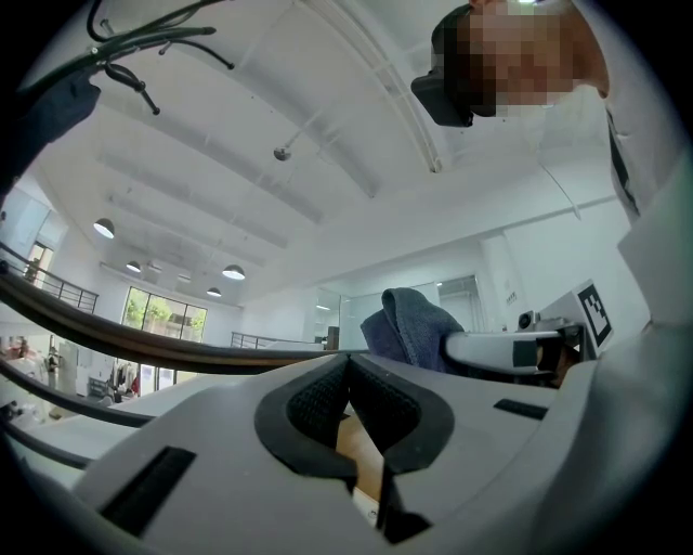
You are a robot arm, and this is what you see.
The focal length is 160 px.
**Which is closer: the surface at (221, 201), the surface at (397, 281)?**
the surface at (221, 201)

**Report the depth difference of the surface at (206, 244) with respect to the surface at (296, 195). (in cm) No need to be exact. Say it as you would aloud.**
fifty-eight centimetres

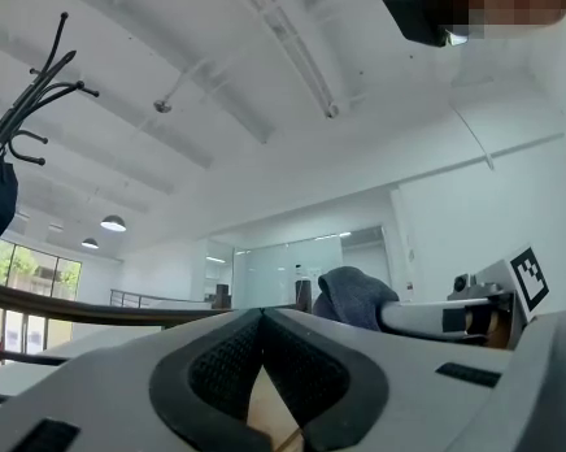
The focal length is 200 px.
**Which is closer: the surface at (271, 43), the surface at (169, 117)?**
the surface at (271, 43)

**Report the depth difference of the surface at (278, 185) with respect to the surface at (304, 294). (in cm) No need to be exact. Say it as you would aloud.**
seventy-one centimetres

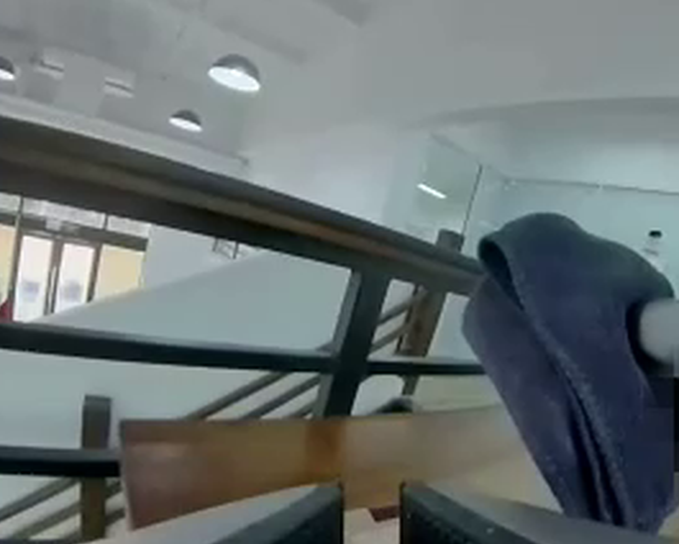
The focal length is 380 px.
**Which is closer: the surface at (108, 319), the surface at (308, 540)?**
the surface at (308, 540)

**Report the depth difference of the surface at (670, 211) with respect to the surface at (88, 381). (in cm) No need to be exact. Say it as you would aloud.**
one hundred twenty-seven centimetres

